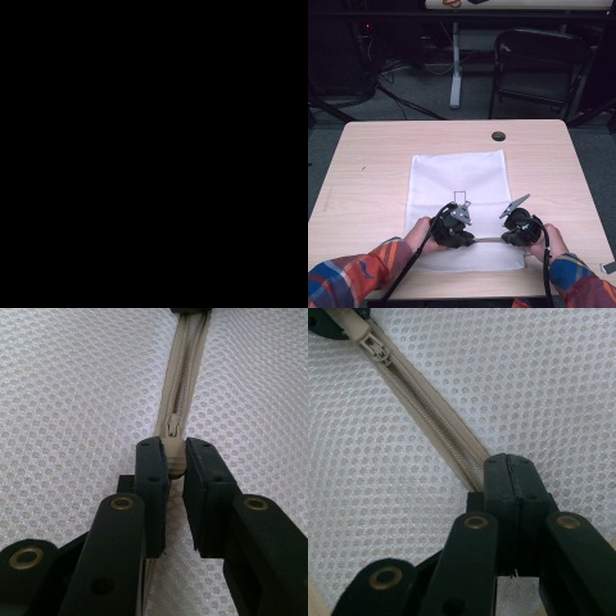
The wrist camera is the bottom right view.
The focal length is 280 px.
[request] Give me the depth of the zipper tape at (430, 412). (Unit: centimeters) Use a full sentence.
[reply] The zipper tape at (430, 412) lies at roughly 11.8 centimeters from the camera.
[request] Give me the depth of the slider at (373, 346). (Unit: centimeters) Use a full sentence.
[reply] The slider at (373, 346) lies at roughly 12.2 centimeters from the camera.
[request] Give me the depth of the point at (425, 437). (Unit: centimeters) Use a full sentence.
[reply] The point at (425, 437) lies at roughly 11.7 centimeters from the camera.
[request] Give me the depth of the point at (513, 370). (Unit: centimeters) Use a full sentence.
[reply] The point at (513, 370) lies at roughly 11.4 centimeters from the camera.
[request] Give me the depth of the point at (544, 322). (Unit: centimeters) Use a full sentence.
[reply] The point at (544, 322) lies at roughly 11.5 centimeters from the camera.
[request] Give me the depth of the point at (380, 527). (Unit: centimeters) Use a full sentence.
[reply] The point at (380, 527) lies at roughly 11.5 centimeters from the camera.
